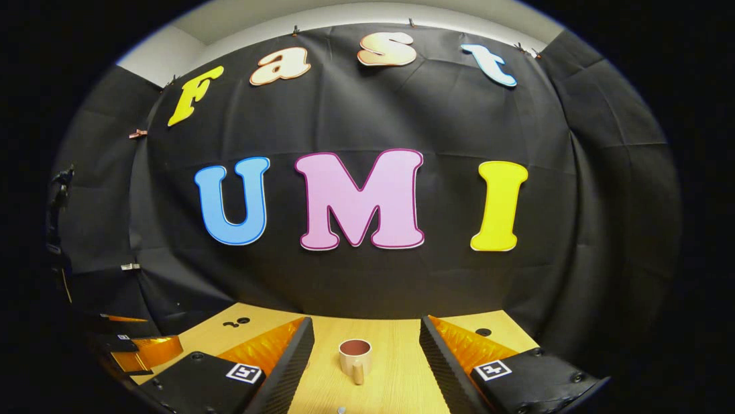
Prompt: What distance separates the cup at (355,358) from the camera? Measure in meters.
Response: 0.344 m

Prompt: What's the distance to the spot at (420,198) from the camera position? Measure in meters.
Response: 0.579 m

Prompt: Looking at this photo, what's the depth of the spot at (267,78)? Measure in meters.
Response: 0.569 m

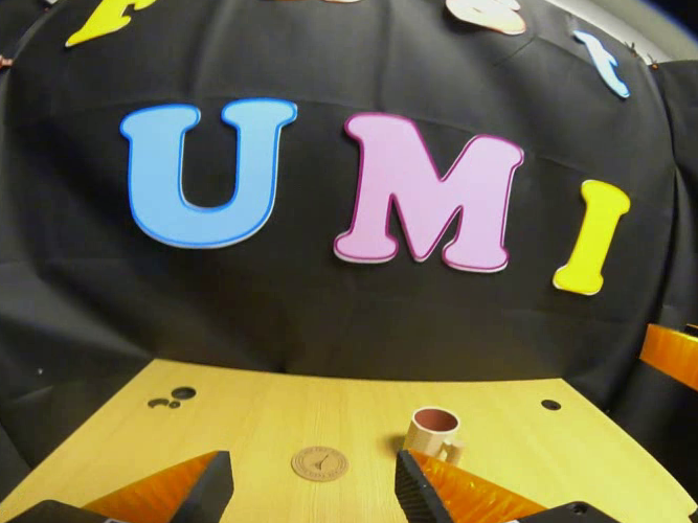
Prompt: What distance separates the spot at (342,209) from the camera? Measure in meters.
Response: 0.608 m

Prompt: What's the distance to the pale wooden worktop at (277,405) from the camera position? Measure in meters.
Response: 0.572 m

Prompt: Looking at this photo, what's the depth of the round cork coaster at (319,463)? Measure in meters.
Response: 0.420 m

